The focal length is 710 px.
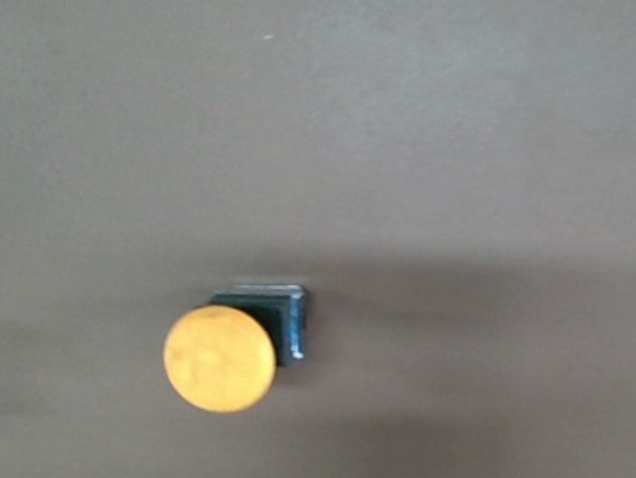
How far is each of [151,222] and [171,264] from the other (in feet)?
0.067

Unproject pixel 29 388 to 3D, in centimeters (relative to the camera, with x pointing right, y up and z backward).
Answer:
(-13.5, -7.2, -35.1)

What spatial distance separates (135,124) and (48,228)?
6.3cm

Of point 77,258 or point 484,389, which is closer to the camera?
point 484,389

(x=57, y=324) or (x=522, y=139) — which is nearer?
(x=522, y=139)

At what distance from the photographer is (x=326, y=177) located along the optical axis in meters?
0.319

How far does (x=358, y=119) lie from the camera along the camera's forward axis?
31.4 cm

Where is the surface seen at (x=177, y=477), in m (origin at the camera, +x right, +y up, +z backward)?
(-0.068, -0.116, -0.345)

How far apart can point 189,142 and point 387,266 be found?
0.337 ft

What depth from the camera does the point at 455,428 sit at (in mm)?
321

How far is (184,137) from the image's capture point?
12.87 inches

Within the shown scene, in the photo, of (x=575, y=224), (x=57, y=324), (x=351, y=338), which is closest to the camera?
(x=575, y=224)

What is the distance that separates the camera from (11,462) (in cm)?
35.7

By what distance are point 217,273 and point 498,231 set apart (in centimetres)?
12.9

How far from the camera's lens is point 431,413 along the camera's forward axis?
322 mm

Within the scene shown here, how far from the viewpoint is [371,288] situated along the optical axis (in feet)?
1.052

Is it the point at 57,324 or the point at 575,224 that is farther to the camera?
the point at 57,324

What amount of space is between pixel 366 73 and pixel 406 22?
27mm

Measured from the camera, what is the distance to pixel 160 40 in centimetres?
32.4

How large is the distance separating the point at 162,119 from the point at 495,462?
8.59 inches

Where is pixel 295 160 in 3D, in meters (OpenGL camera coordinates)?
(-0.009, 0.034, -0.320)

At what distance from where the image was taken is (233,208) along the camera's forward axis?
32.7 cm

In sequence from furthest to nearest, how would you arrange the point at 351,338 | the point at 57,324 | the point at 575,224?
the point at 57,324
the point at 351,338
the point at 575,224
